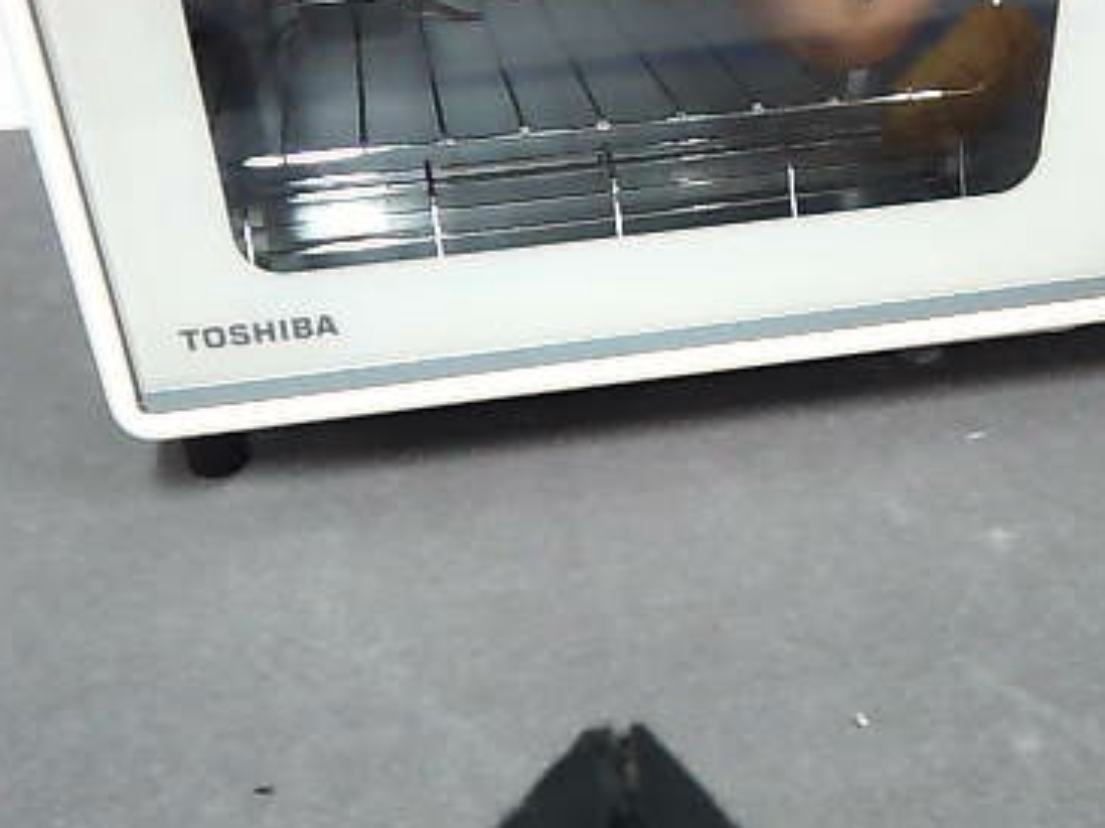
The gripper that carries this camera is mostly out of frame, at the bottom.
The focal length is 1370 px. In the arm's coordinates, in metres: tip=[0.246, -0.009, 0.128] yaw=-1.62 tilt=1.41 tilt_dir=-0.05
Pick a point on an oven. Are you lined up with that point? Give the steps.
Oven: at (822, 46)
Spot straight below the gripper: below the image
Offset right in the image ≈ 0.055 m
Offset up in the image ≈ 0.271 m
Image right, in the arm's axes = (cos(yaw), sin(yaw)) = (cos(-1.62), sin(-1.62)) = (-0.049, -0.999)
Image up, in the arm's axes = (-sin(yaw), cos(yaw)) = (0.999, -0.049)
Move = offset right * image right + offset up * image up = 0.055 * (-0.049, -0.999) + 0.271 * (0.999, -0.049) = (0.268, -0.068) m
Target = tip + move = (0.246, -0.009) + (0.268, -0.068) = (0.514, -0.077) m
Distance to move = sqrt(0.268^2 + (-0.068)^2) = 0.276 m
Lined up (within 0.02 m)? 0.276 >= 0.02, so no
